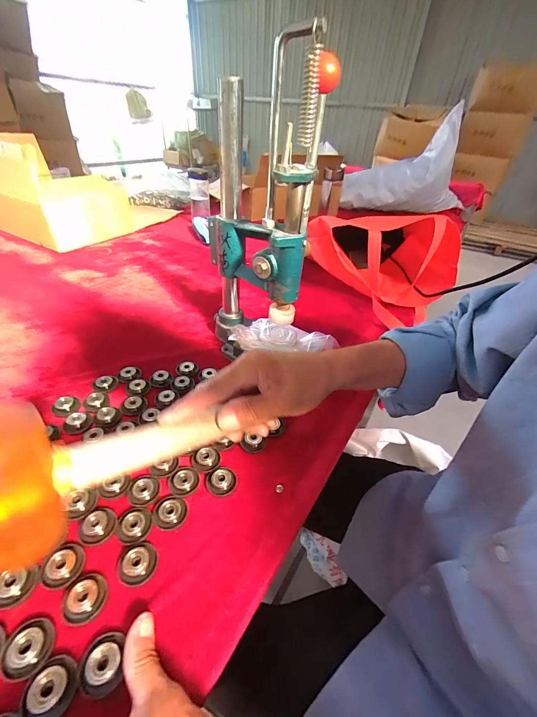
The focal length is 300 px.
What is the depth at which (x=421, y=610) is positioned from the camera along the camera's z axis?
13.13 inches

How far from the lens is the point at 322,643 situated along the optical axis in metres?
0.375

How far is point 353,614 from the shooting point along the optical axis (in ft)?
1.300

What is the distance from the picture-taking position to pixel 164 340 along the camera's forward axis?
1.763ft

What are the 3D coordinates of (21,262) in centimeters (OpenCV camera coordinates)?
(-62.0, -24.0, 75.0)

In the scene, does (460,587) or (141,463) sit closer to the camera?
(141,463)

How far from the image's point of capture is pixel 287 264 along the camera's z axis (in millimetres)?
394

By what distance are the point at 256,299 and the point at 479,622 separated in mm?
590

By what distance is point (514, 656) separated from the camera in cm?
22.0

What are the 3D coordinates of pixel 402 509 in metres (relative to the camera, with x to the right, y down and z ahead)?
(0.215, 0.242, 0.479)

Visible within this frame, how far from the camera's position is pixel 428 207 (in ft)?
5.105

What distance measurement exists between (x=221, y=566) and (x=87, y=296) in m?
0.585

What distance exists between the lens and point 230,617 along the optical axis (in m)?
0.243

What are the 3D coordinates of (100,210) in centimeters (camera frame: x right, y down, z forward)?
(-51.5, -45.1, 91.5)

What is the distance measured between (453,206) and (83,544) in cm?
201.0

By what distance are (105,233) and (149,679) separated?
1.054m

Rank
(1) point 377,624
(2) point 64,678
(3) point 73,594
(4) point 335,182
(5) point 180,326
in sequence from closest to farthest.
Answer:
1. (2) point 64,678
2. (3) point 73,594
3. (1) point 377,624
4. (5) point 180,326
5. (4) point 335,182

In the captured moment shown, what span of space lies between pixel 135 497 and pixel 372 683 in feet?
1.102

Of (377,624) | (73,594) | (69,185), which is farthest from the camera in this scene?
(69,185)

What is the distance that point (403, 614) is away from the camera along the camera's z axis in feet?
1.112

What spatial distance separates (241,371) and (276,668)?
0.390 m

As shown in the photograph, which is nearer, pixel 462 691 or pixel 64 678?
pixel 64 678

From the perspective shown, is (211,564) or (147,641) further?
(211,564)
